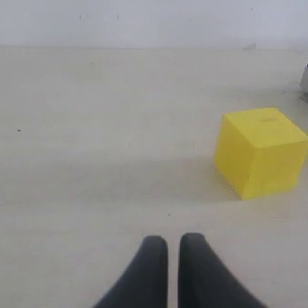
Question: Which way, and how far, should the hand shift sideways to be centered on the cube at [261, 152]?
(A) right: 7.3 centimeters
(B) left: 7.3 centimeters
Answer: A

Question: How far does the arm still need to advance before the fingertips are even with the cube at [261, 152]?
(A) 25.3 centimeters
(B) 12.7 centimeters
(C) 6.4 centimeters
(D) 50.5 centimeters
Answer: A

